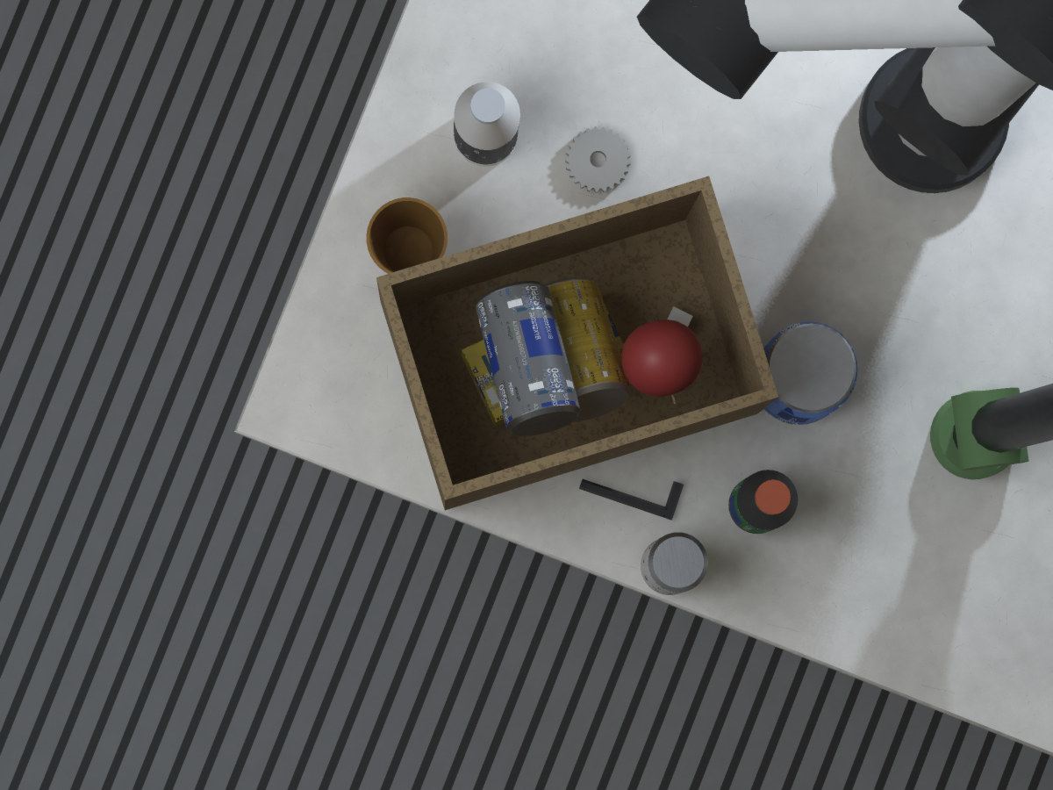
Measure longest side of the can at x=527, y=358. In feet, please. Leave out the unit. 0.4
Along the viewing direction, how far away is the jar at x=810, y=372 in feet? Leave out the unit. 10.9
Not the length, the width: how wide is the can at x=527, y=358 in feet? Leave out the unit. 0.2
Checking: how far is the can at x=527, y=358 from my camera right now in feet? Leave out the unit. 10.6
